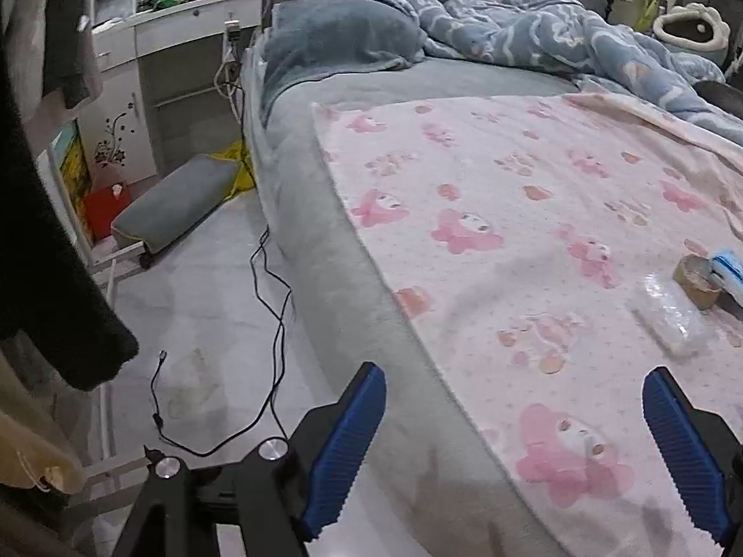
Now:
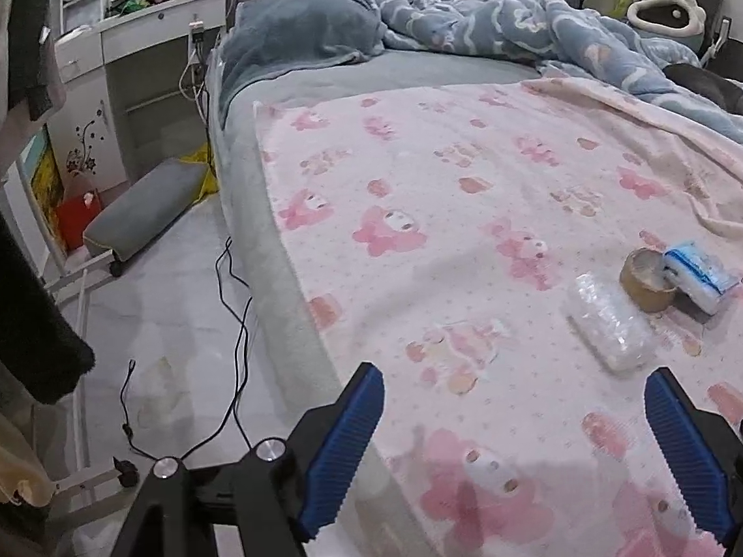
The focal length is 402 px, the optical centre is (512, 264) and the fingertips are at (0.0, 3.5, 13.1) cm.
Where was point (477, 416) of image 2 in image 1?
[566, 392]
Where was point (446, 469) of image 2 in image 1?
[539, 439]
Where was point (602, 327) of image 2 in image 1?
[667, 318]
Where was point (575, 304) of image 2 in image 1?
[641, 299]
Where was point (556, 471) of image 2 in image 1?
[634, 438]
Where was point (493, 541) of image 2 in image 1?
[582, 500]
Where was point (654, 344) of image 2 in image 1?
[707, 335]
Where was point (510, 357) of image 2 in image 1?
[589, 344]
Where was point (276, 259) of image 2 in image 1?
[350, 254]
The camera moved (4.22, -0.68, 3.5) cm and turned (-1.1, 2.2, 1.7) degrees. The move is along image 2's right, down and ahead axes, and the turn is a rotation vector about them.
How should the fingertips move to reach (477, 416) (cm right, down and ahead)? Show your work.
In image 1: (566, 392)
Lens distortion: small
Corrected for the turn = (566, 392) rotated by (1.1, -2.2, -1.7) degrees = (554, 382)
Parallax in x = 554 − 477 = 77 px
Pixels from centre = 554 − 512 = 42 px
Depth = (focal length × move right − pixels from centre × move ahead) ÷ parallax = (402 × 4.22 − 42 × 3.5) ÷ 77 = (1696.44 − 147) ÷ 77 = 1549.44 ÷ 77 = 20.1 cm
Right of the camera ≈ -1.8 cm
Down from the camera ≈ 8.0 cm
From the fingertips = (right, down, depth) − fingertips = (-1.8, 8.0, 20.1) − (0.0, 3.5, 13.1) = (-1.8, 4.5, 7.0) cm
Between the fingers? no
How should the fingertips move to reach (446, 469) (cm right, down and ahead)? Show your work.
In image 1: (539, 439)
Lens distortion: too large to triangulate
Depth ≈ 17.2 cm
Right of the camera ≈ -3.1 cm
Down from the camera ≈ 9.8 cm
From the fingertips = (right, down, depth) − fingertips = (-3.1, 9.8, 17.2) − (0.0, 3.5, 13.1) = (-3.1, 6.3, 4.1) cm
Between the fingers? no
